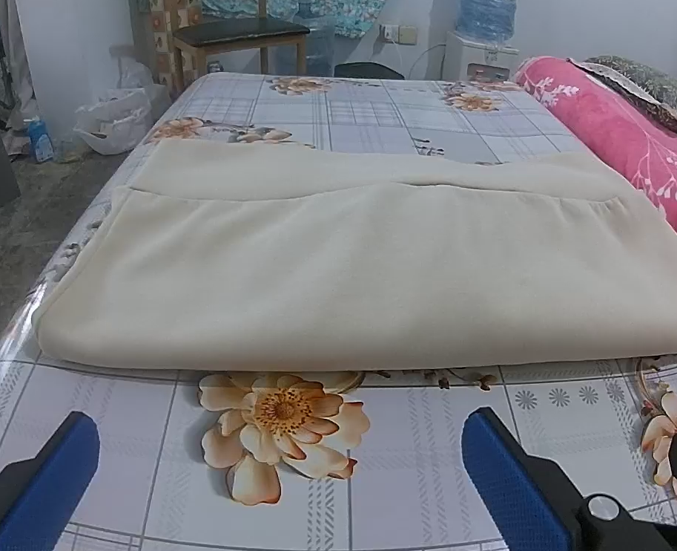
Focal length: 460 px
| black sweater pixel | Black sweater not found |
| spatial distance the spot at pixel column 51, row 464 to the floral table at column 279, row 546 | 146 millimetres |
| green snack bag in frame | No |
| the spot at pixel column 245, row 540 depth from viewpoint | 185 millimetres |
